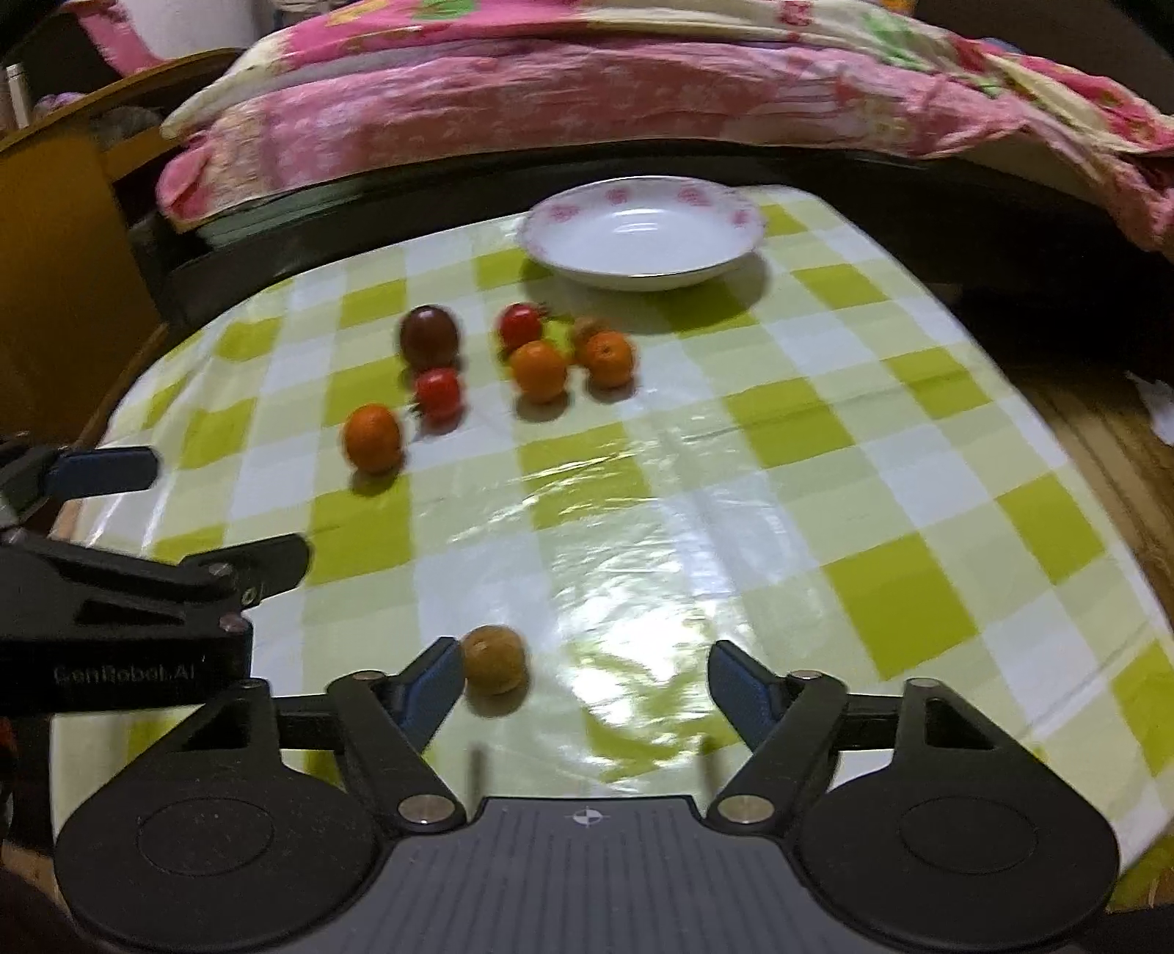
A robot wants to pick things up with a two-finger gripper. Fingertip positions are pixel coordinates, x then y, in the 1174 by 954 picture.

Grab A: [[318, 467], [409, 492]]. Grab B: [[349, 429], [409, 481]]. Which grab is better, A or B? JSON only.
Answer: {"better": "B", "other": "slips"}

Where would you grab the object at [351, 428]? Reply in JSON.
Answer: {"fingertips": [[332, 476], [424, 430]]}

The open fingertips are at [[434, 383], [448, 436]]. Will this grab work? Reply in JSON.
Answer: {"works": true}

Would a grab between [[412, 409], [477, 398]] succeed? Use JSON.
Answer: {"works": true}

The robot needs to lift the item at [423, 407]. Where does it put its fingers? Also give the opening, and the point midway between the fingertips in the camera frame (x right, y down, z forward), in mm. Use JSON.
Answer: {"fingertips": [[408, 393], [484, 417]], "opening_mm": 59, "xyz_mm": [-83, -63, 295]}

